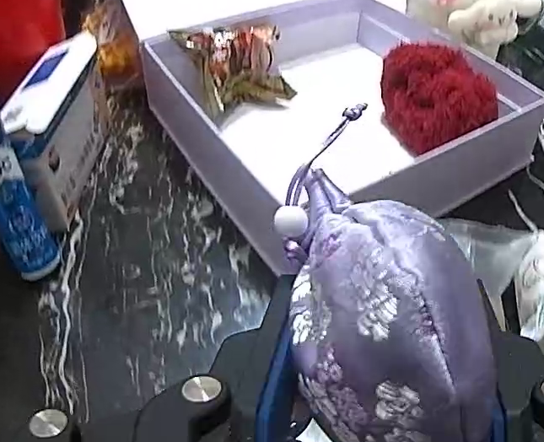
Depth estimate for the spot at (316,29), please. roughly 0.454 meters
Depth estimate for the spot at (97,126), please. roughly 0.367 meters
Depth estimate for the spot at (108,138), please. roughly 0.389 meters
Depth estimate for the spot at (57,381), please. roughly 0.246 meters
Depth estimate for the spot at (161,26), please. roughly 0.384 meters
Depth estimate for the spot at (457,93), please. roughly 0.317 meters
